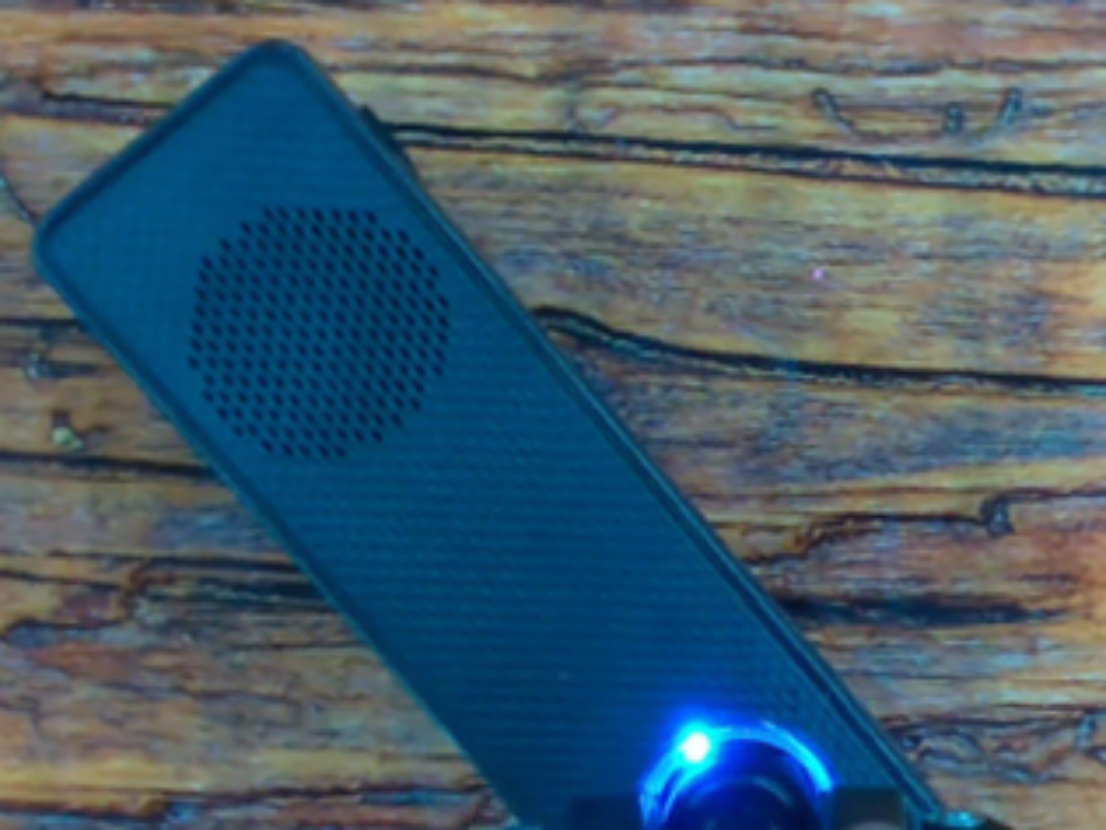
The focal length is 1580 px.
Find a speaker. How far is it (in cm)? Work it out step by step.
Location: (358, 376)
Opposite edges: (355, 621), (607, 410)
Apparent size = √((607 - 355)² + (621 - 410)²) = 329 px
Physical size ≈ 5.7 cm
Depth = focal length × physical size / apparent size = 1580 × 5.7 / 329 = 27.4 cm
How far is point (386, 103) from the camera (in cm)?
32.7
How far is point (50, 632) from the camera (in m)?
0.333
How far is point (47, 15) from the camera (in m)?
0.323
